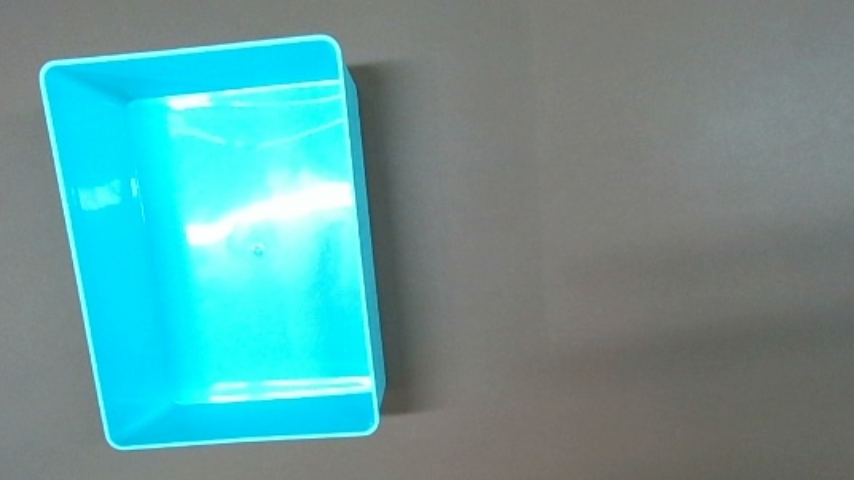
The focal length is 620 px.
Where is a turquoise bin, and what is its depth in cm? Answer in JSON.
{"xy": [211, 168], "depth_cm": 58.4}
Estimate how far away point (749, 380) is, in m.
0.606
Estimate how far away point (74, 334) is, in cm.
61.7
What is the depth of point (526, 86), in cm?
56.4
